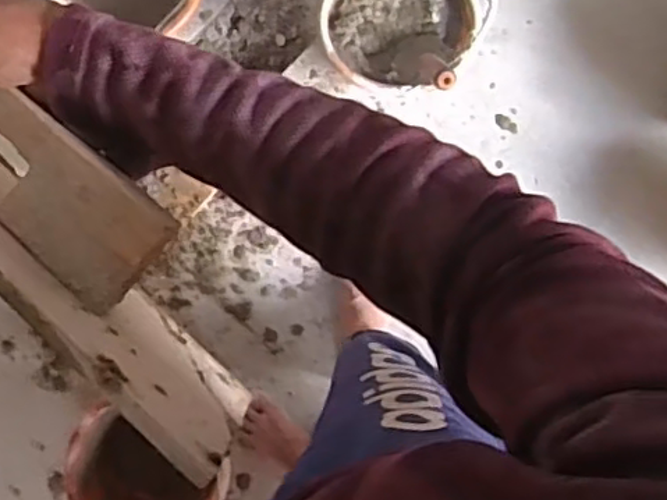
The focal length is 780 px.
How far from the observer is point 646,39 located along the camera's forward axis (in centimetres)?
139.7

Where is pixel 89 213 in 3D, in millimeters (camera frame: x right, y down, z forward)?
(-120, -18, 374)

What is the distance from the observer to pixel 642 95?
4.647 ft

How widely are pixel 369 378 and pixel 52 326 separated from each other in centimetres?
51.5

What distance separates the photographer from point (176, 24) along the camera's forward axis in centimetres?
129.0

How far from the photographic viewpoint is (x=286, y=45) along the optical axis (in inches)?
55.62

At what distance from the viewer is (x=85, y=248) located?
375 millimetres

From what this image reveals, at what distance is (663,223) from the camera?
1.507 meters

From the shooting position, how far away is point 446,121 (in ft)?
4.511

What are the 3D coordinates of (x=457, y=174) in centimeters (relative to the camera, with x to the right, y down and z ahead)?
(5.6, -3.6, 36.6)

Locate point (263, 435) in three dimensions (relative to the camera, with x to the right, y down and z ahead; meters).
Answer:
(-0.119, 0.299, 1.317)

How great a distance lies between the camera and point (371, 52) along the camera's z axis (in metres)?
1.286

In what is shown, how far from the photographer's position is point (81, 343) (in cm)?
33.9
